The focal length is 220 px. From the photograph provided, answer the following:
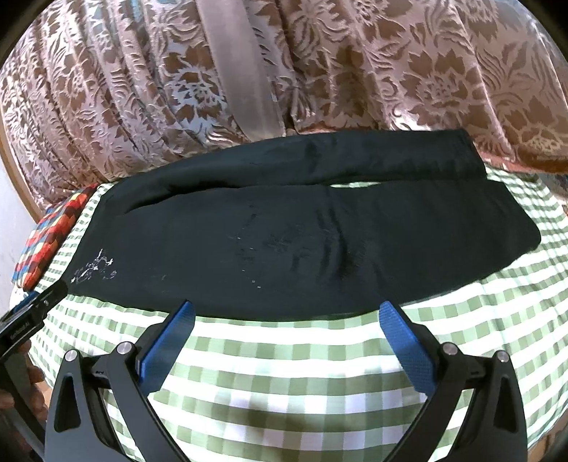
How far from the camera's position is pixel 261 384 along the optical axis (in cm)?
13.6

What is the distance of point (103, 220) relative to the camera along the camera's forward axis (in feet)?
1.21

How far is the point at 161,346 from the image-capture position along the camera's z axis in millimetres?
70

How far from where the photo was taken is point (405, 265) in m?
0.19

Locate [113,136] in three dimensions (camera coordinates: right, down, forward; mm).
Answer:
(-449, -254, 421)

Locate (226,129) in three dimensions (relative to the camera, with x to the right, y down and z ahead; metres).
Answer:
(-0.130, -0.232, 0.459)

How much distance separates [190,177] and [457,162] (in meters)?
0.45

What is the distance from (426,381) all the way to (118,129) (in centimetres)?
67.4

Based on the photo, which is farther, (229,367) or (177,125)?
(177,125)

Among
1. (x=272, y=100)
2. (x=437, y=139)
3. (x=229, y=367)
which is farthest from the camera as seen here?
(x=272, y=100)

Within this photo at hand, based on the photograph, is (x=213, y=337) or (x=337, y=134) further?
(x=337, y=134)

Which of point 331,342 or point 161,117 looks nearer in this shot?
point 331,342

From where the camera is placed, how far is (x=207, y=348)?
163 millimetres

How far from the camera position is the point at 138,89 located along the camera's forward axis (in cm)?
33.4

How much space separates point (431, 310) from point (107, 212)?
58.4 cm

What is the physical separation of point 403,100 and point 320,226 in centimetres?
31.9

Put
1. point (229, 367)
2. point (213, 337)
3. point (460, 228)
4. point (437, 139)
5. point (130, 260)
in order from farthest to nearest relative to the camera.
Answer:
point (437, 139), point (130, 260), point (460, 228), point (213, 337), point (229, 367)

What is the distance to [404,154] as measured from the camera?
306mm

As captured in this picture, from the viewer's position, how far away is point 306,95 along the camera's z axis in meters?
0.40

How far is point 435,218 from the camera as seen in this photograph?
0.719 ft

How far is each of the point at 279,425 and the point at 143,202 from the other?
39.7 centimetres

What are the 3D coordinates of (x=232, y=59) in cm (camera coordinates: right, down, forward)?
(-9.5, -31.6, 31.2)

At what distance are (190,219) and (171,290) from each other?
11.0 centimetres
